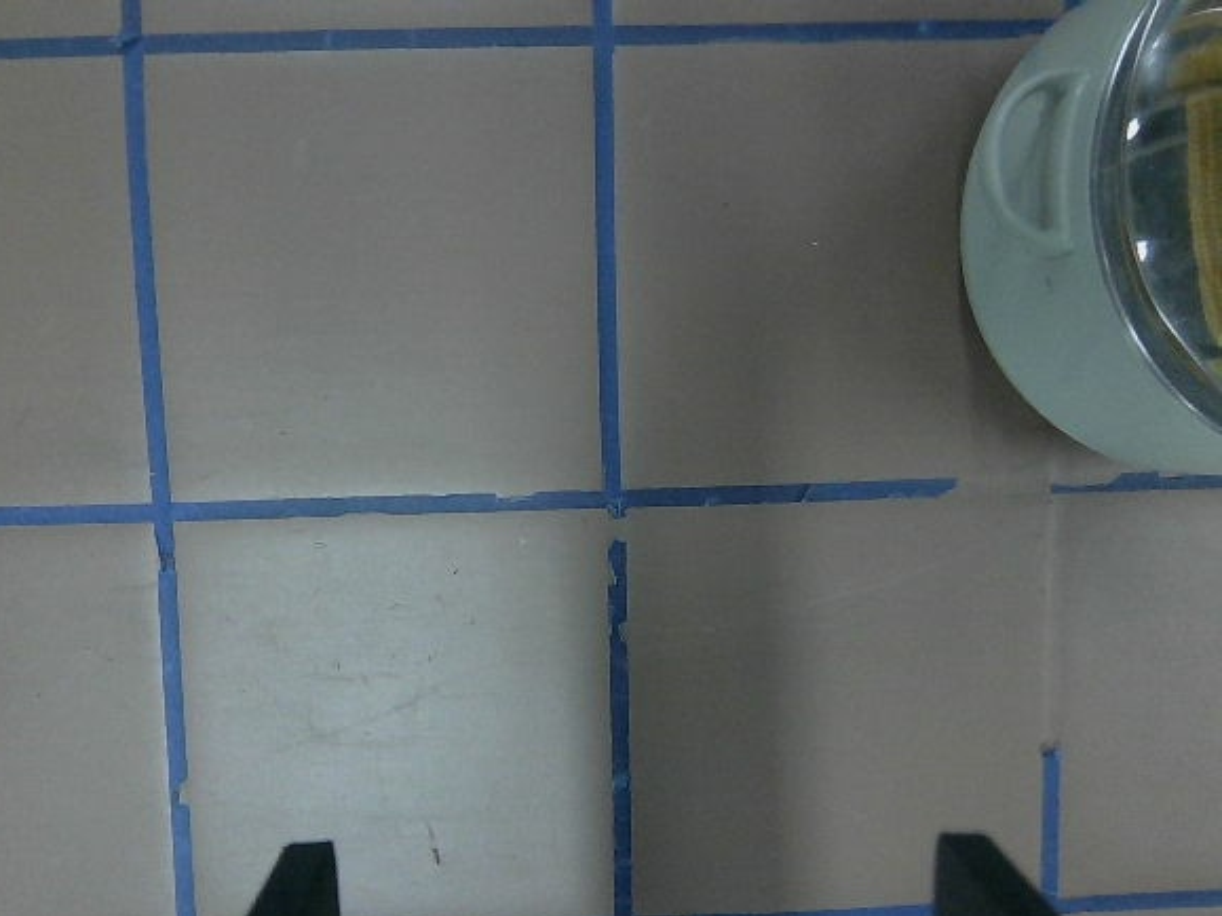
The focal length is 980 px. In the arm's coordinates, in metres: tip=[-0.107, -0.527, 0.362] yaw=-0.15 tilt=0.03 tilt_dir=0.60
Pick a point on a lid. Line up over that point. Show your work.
Lid: pixel (1159, 178)
Going straight down, the gripper lands at: (560, 560)
Error right in the picture ≈ 0.232 m
Error up in the picture ≈ 0.166 m
Picture right, in the arm's axes = (cos(yaw), sin(yaw)) = (cos(-0.15), sin(-0.15)) = (0.989, -0.149)
Picture up, in the arm's axes = (-sin(yaw), cos(yaw)) = (0.149, 0.989)
Move = error right · picture right + error up · picture up = 0.232 · (0.989, -0.149) + 0.166 · (0.149, 0.989) = (0.254, 0.130) m
Goal = tip + move = (-0.107, -0.527) + (0.254, 0.130) = (0.147, -0.397) m
Distance to move = √(0.254² + 0.130²) = 0.285 m
Lined up already (within 0.02 m)? 0.285 ≥ 0.02, so no
